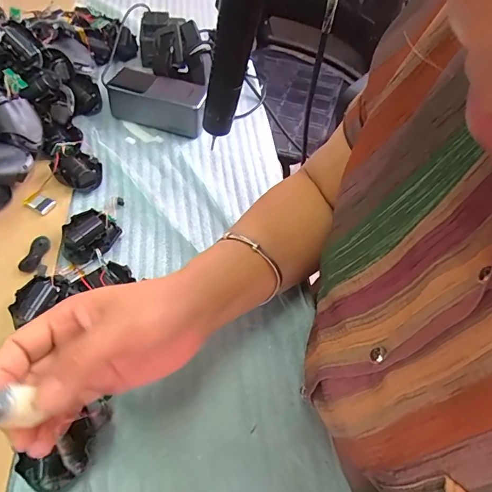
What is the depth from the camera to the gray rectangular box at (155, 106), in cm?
53.0
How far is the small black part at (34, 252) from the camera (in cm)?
40.1
